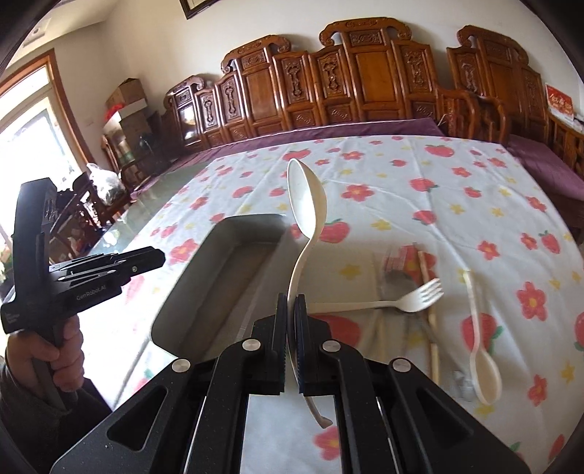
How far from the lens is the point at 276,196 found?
43.9 cm

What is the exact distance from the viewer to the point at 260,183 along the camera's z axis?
50.6 centimetres

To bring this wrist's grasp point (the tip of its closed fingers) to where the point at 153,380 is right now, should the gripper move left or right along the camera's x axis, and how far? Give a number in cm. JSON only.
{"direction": "left", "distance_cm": 4.7}

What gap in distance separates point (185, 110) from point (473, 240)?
6.441 feet

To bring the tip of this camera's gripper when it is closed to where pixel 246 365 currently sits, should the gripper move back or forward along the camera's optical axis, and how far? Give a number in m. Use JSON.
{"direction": "back", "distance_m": 0.058}

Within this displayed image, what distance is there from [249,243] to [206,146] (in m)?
1.543

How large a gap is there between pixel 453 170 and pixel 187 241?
22.24 inches

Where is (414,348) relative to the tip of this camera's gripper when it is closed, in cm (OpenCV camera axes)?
(11.6, 6.0, 4.5)

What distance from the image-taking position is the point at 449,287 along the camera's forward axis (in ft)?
0.669

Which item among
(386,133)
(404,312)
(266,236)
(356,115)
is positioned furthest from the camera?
(356,115)

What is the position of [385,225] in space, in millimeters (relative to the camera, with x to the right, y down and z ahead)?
(136, -30, 301)

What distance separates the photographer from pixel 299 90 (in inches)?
42.91

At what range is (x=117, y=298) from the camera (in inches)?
13.88

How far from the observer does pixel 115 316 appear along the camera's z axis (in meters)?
0.315

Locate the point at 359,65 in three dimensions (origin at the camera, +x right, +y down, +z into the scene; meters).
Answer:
(0.372, -0.974, 0.880)

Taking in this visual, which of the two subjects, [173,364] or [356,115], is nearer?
[173,364]

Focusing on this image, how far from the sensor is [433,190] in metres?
0.326

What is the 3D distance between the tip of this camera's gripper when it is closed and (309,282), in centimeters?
14.1

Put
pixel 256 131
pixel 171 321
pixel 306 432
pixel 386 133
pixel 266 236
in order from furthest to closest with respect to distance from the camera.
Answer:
pixel 256 131, pixel 386 133, pixel 266 236, pixel 171 321, pixel 306 432

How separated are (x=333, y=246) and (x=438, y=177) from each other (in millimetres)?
266

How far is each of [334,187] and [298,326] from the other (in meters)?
0.355

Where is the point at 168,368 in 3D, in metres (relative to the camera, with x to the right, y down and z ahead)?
(-0.043, 0.043, 0.062)

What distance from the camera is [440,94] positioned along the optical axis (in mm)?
722

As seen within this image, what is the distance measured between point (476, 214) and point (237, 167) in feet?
2.041

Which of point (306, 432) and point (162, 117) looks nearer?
point (306, 432)

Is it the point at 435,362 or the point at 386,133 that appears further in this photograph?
the point at 386,133

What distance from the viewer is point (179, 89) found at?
132.3 cm
